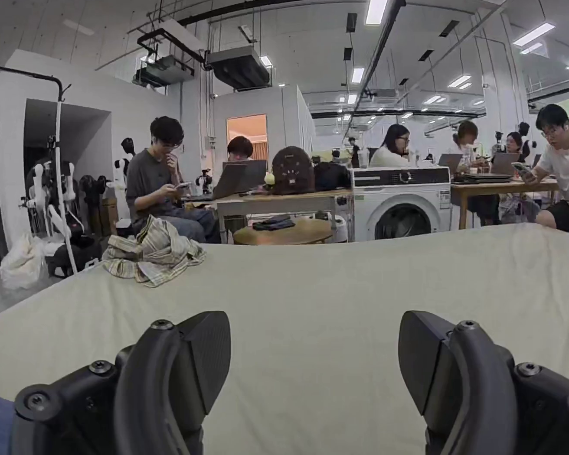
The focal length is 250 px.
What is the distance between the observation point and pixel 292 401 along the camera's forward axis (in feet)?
0.918

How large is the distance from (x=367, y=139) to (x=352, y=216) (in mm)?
6745

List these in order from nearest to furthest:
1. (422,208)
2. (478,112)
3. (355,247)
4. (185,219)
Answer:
(355,247) < (422,208) < (185,219) < (478,112)

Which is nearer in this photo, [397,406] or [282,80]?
[397,406]

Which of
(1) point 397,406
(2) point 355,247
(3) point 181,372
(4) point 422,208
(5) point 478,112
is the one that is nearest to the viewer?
(3) point 181,372

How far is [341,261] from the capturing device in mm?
777

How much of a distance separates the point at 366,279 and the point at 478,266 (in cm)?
33.2

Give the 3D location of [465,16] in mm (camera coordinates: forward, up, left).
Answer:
(3690, 5678, -4820)

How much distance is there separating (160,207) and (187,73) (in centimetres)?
506.8

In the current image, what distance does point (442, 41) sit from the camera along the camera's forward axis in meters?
5.068

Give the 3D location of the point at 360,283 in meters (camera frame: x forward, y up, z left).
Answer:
(0.600, -0.146, -0.190)

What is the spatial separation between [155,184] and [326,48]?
7034mm

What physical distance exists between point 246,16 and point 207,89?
2.179 metres

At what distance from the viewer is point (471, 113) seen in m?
5.697

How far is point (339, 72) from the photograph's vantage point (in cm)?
642.6

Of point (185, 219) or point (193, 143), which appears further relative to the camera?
point (193, 143)

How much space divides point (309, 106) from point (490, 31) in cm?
600.8

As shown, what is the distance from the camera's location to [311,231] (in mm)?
1724

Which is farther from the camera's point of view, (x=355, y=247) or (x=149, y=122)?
(x=149, y=122)

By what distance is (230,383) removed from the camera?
318 millimetres

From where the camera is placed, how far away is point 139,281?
657 millimetres

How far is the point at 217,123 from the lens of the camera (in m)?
6.024

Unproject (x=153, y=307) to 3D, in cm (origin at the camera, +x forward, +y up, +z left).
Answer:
(52.8, -19.7, 31.5)
